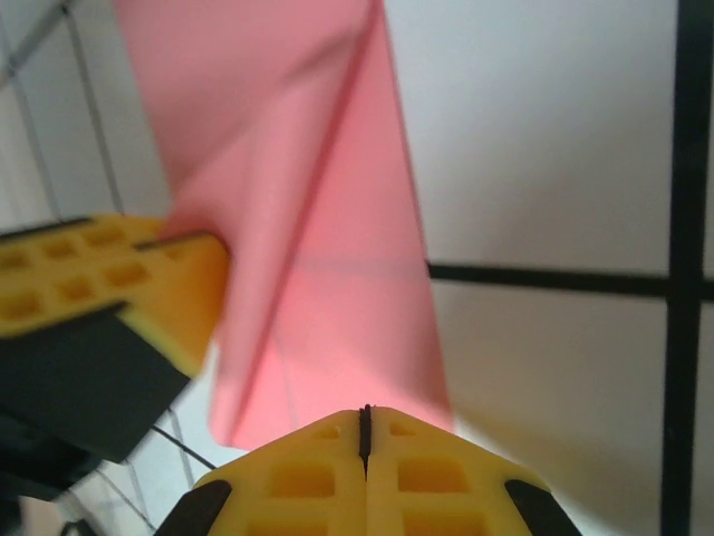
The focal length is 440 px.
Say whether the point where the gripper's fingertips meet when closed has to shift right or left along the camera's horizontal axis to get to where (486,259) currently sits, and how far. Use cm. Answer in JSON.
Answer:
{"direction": "right", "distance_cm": 2.2}

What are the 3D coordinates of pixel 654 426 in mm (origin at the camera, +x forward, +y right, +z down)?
(70, 48, 25)

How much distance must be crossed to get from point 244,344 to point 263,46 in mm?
82

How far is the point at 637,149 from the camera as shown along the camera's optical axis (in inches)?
2.42

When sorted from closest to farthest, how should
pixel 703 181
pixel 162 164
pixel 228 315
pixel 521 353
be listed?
pixel 703 181 → pixel 521 353 → pixel 228 315 → pixel 162 164

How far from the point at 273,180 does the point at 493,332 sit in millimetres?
59

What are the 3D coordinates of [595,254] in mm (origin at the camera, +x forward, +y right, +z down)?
(69, 38, -3)

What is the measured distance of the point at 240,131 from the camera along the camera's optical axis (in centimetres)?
12.0

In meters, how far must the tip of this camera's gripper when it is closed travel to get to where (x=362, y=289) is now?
0.033

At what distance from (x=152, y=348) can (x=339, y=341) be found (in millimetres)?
48

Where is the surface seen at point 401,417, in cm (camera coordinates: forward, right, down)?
(8.4, 0.8, 2.8)

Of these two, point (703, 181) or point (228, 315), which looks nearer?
point (703, 181)

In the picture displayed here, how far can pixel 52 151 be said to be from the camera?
23.1cm

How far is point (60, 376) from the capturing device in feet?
0.328

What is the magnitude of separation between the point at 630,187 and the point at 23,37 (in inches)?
10.71

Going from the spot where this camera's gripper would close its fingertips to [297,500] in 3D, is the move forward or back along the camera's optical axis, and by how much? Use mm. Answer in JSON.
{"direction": "back", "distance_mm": 34}

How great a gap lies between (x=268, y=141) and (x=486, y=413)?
0.076 metres

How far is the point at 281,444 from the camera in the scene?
7.5 cm

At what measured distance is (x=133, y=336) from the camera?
10.7cm

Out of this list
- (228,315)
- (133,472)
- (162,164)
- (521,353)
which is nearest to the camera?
(521,353)

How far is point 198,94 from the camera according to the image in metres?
0.129

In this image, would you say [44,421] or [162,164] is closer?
[44,421]

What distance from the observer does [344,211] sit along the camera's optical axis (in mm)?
102

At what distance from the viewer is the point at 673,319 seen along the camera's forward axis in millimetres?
64

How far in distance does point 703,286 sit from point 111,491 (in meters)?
0.438

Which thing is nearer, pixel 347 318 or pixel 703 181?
pixel 703 181

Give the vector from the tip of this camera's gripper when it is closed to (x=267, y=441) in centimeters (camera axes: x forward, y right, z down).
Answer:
(6.4, -3.4, 2.6)
